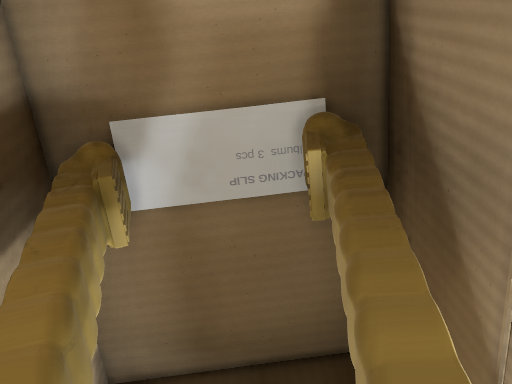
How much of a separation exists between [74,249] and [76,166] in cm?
7.5

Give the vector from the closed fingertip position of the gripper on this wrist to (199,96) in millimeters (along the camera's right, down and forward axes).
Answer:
(-9, -38, 11)

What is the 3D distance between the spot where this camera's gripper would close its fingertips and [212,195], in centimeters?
3.3

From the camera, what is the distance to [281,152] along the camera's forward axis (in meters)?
0.257

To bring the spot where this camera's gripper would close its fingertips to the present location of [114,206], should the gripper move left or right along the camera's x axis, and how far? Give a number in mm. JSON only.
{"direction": "left", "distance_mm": 38}

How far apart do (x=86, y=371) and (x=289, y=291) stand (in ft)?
0.610

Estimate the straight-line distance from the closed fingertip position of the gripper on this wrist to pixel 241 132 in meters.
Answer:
0.029

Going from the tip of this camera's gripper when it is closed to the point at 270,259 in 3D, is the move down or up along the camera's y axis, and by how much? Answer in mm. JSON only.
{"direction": "down", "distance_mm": 50}

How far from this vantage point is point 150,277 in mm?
282

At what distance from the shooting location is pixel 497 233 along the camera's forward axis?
0.527 ft

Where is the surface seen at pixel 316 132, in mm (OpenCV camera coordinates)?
(27, -26, 214)

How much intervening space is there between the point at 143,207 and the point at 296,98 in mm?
100

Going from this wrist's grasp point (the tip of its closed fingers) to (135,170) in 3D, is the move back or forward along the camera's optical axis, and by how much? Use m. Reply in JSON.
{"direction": "forward", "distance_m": 0.022}

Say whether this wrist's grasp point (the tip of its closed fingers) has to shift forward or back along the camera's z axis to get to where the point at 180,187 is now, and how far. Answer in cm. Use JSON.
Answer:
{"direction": "forward", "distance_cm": 2.7}

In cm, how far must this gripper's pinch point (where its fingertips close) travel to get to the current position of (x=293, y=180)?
5.1

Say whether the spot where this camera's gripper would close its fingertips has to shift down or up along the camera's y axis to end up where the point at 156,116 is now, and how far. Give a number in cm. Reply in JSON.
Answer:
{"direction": "up", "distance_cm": 2.8}

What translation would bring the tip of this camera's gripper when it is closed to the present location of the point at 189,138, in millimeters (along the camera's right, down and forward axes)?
(-15, -17, 17)

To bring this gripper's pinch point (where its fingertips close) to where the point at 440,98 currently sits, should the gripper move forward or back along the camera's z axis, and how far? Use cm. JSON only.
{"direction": "back", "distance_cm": 4.1}

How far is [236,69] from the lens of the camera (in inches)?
9.45

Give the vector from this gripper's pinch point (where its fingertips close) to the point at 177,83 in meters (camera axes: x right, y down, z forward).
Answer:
(-0.019, -0.043, 0.008)
